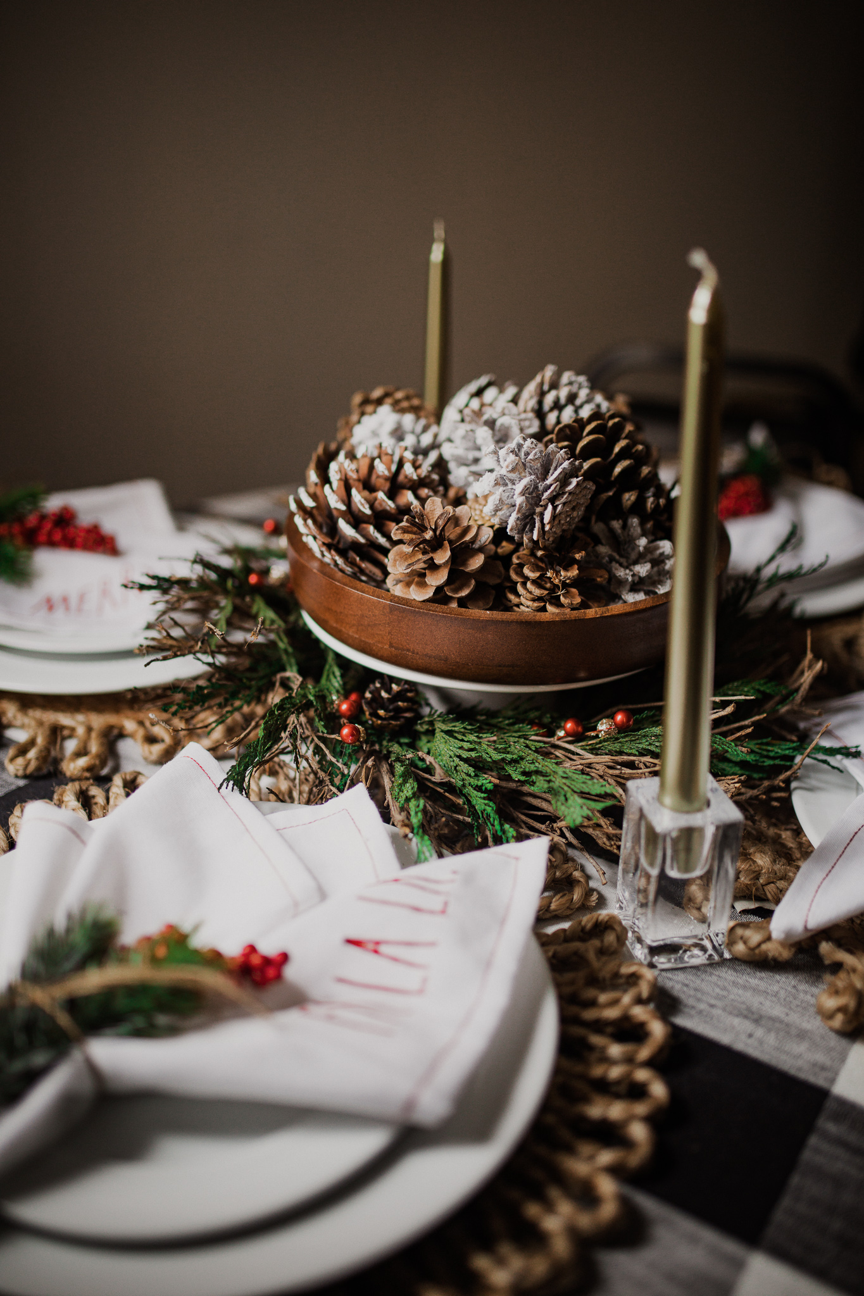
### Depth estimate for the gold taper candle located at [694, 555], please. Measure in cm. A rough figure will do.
around 49 centimeters

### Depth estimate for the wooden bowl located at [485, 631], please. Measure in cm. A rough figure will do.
around 63 centimeters

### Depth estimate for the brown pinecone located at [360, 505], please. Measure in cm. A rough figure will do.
around 67 centimeters

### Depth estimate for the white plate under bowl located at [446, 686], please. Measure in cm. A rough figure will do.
around 65 centimeters

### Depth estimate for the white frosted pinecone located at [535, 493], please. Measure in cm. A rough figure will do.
around 65 centimeters

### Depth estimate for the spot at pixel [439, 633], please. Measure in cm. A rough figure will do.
around 63 centimeters

